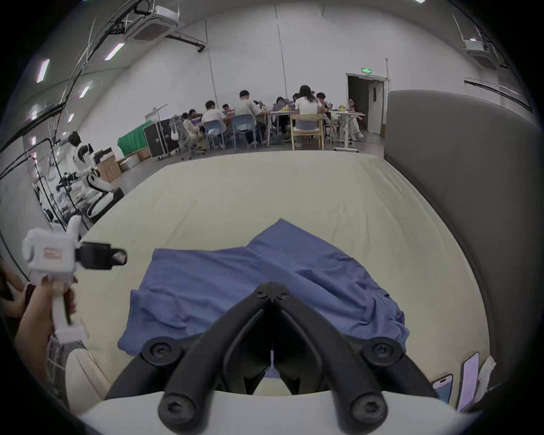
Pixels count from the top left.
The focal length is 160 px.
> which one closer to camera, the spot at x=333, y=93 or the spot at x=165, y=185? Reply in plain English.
Between the spot at x=165, y=185 and the spot at x=333, y=93, the nearer to the camera turns out to be the spot at x=165, y=185.
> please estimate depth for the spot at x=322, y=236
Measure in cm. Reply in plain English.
The estimated depth of the spot at x=322, y=236 from the camera is 43.5 cm.
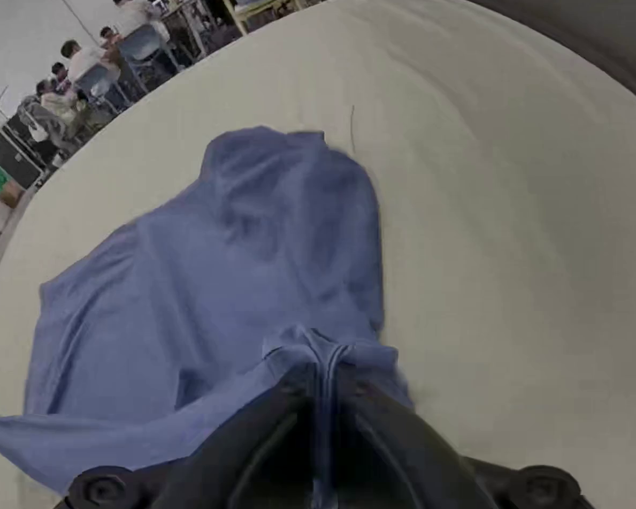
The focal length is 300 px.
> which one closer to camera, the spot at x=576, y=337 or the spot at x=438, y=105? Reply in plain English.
Between the spot at x=438, y=105 and the spot at x=576, y=337, the nearer to the camera turns out to be the spot at x=576, y=337.
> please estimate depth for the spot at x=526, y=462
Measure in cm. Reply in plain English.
The estimated depth of the spot at x=526, y=462 from the camera is 13.5 cm.
